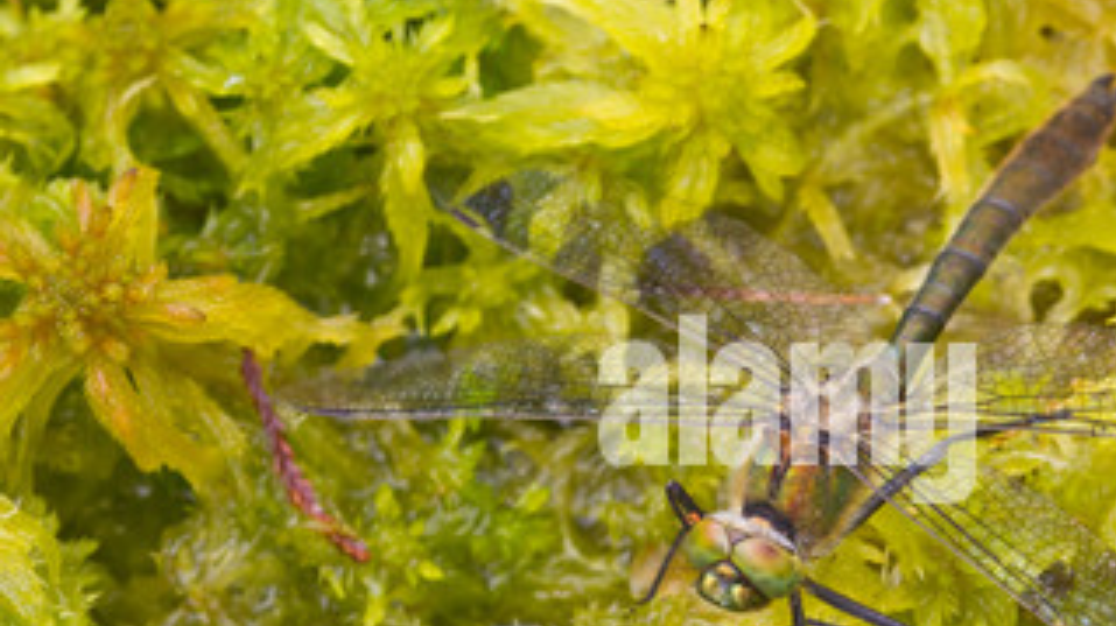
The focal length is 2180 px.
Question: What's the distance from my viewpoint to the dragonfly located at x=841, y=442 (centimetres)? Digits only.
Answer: 13.5

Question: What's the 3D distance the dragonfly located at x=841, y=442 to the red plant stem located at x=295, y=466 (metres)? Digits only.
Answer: 0.034

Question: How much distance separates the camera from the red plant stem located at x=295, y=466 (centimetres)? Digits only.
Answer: 13.6

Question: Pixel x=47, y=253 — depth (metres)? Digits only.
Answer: 0.130

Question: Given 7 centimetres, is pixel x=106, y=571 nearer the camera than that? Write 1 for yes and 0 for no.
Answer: 0

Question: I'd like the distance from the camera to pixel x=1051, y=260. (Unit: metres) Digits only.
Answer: 0.141

